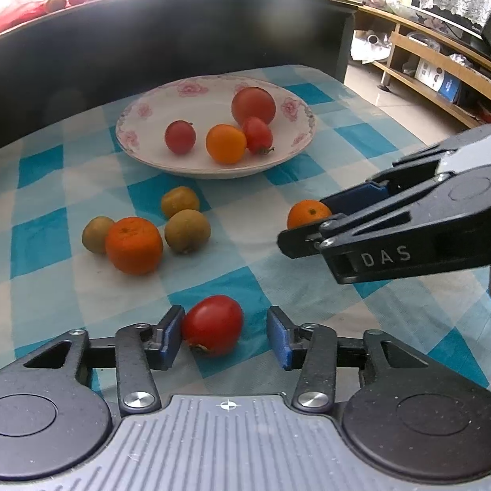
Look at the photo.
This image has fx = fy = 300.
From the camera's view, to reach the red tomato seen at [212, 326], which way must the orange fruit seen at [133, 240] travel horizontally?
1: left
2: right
2

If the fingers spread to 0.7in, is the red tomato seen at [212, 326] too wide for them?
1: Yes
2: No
1

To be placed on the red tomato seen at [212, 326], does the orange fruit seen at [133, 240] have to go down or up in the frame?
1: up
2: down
2

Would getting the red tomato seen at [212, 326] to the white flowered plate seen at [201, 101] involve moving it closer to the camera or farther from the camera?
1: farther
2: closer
1

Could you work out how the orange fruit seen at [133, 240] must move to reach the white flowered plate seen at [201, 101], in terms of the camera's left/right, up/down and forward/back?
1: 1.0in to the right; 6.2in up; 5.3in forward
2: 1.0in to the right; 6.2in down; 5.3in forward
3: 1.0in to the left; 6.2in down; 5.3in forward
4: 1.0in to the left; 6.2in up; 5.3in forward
1

